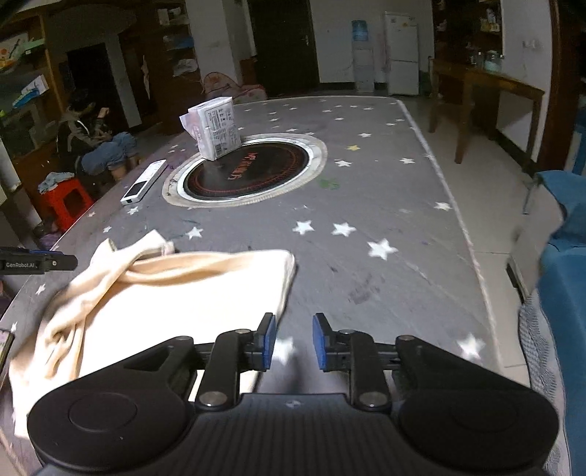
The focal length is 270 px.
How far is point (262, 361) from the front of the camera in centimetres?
9.2

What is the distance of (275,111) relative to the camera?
0.765 m

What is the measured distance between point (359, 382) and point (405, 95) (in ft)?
15.259

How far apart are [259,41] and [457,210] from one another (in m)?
4.902

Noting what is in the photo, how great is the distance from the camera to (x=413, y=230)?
0.966 feet

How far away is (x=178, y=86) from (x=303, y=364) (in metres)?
4.147

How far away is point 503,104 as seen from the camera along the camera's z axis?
1.771m

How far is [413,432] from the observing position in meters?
0.042

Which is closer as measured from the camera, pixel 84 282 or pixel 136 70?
pixel 84 282

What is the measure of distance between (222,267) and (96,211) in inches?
16.13

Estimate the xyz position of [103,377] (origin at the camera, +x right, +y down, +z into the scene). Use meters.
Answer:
(-0.050, 0.033, 0.054)

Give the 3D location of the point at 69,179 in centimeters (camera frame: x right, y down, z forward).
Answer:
(-163.2, -54.0, 143.1)

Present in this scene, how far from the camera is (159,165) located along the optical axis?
525 millimetres

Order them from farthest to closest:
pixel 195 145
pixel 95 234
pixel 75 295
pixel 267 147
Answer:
pixel 195 145 → pixel 267 147 → pixel 95 234 → pixel 75 295

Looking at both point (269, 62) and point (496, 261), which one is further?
point (269, 62)

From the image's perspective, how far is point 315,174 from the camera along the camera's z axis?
41.9cm

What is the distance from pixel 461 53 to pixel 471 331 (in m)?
4.513

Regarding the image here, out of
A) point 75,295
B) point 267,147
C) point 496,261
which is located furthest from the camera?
point 496,261

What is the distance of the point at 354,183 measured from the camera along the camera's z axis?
38.3 centimetres

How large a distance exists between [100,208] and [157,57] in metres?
3.668

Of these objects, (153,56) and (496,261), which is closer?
(496,261)

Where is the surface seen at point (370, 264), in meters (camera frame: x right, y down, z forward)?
(0.077, 0.011, 0.266)

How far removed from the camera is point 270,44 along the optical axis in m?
3.615
